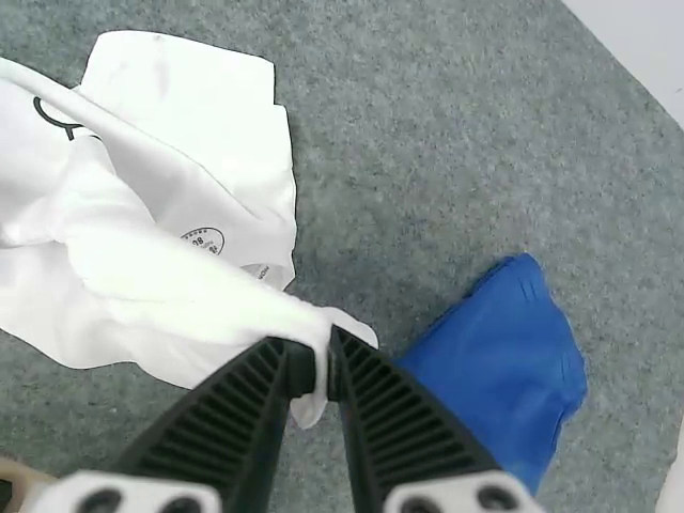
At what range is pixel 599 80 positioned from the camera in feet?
1.472

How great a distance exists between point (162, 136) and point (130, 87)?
1.31 inches

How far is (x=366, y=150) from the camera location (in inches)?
13.68

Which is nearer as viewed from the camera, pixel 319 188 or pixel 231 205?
pixel 231 205

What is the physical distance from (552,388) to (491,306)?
0.091 meters

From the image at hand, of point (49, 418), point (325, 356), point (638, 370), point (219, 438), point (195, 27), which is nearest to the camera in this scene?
point (219, 438)

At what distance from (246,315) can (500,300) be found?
26.1 cm

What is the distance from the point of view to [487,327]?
0.355 metres

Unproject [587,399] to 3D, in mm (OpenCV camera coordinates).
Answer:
(205, 124, 422)

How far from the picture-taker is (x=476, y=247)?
1.256ft

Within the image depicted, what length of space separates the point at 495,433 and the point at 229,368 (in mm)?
297

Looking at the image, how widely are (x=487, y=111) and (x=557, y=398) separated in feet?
0.778

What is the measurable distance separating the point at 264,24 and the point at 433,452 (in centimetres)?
31.0

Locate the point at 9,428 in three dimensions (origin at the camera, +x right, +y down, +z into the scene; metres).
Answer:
(-0.181, 0.090, 0.253)

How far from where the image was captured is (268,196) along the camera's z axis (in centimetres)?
30.8

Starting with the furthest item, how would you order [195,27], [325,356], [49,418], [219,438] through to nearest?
[195,27] → [49,418] → [325,356] → [219,438]

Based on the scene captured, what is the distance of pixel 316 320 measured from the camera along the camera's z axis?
0.444 feet

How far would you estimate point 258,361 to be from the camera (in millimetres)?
113

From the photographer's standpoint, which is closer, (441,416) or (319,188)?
(441,416)

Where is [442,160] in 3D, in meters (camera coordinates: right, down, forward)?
(0.071, -0.075, 0.374)

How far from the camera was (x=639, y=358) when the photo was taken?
451 millimetres

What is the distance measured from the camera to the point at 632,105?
18.32 inches
